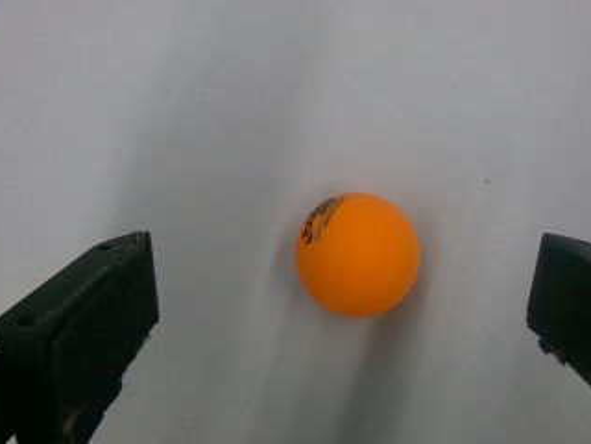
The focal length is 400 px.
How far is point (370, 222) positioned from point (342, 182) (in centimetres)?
4.2

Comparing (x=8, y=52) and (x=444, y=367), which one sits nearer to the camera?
(x=444, y=367)

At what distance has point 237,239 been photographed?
0.165m

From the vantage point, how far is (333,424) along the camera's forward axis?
0.152m

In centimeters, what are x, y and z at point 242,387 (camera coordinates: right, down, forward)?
(-2.1, 6.6, 16.0)

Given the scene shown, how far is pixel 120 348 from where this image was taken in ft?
0.248

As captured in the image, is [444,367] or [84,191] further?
[84,191]

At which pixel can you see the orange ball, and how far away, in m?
(357, 254), 0.117 m

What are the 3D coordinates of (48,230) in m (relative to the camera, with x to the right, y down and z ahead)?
(-0.112, 0.004, 0.184)

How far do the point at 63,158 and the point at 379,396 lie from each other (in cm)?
17.1

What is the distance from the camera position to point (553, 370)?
0.137 m

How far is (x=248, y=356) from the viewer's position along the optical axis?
161mm

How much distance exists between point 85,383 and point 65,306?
0.013 m

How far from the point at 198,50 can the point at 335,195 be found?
0.087 metres

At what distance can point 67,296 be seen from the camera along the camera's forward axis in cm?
6.4

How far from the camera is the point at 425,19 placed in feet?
0.507

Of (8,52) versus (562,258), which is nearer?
(562,258)

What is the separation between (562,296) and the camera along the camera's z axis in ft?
0.258
